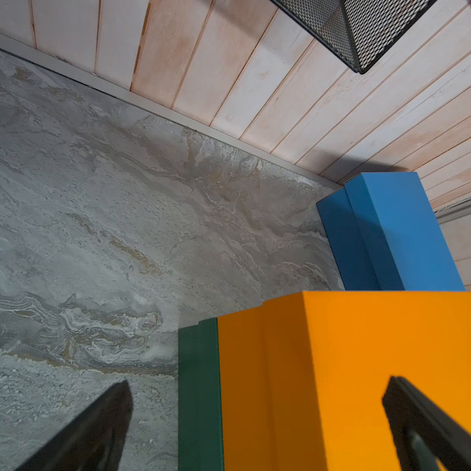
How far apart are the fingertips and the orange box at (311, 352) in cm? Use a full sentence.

Right now, the orange box at (311, 352) is 5.7 centimeters from the gripper tips.

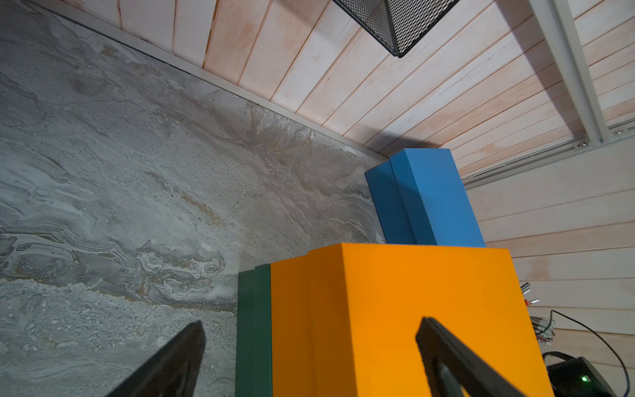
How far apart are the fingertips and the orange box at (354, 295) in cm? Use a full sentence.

Right now, the orange box at (354, 295) is 5.4 centimeters from the gripper tips.

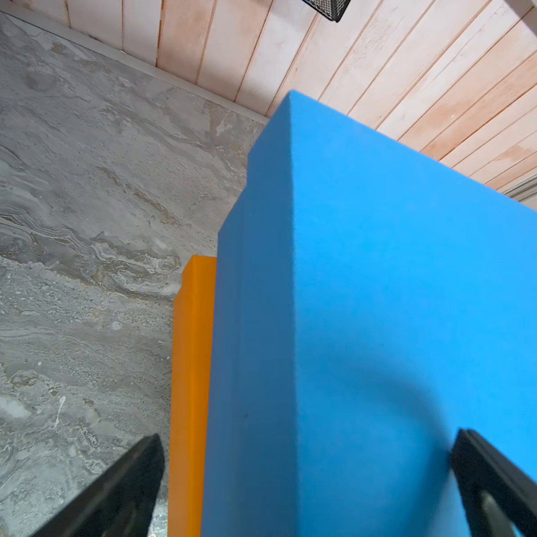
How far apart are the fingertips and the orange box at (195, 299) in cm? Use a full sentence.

Right now, the orange box at (195, 299) is 12.3 centimeters from the gripper tips.

